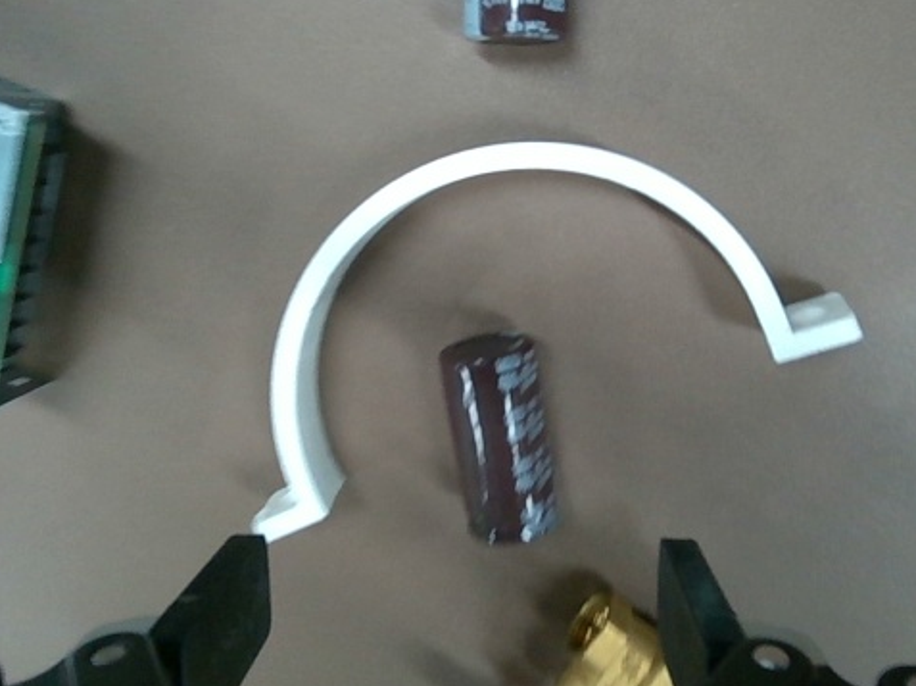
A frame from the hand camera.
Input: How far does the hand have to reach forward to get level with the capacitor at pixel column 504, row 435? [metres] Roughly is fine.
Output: Roughly 0.06 metres ahead of the tips.
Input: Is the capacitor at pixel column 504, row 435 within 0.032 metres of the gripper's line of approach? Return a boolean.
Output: True
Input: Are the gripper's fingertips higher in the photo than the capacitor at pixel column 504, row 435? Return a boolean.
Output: False.
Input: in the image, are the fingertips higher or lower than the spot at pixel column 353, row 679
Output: In the image, the fingertips appear higher than the spot at pixel column 353, row 679.
